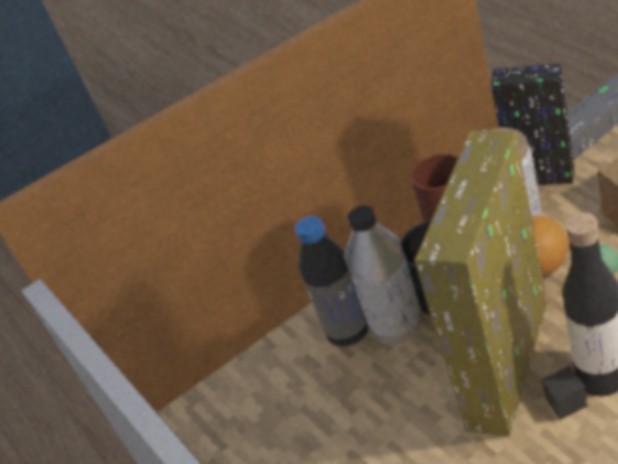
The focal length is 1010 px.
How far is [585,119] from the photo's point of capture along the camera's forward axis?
4.468 feet

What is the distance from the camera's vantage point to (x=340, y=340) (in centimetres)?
122.6

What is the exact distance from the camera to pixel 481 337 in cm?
96.5

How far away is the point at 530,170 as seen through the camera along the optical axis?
123.1cm

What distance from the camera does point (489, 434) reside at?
107.6 centimetres

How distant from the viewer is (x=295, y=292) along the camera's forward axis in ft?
5.812

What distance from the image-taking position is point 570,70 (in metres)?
2.768

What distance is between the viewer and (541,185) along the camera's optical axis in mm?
1343

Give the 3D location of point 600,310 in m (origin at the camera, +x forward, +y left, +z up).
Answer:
(0.978, -0.287, -0.080)

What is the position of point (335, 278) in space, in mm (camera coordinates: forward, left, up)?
(1163, -31, -53)

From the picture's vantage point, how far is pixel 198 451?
1.181m
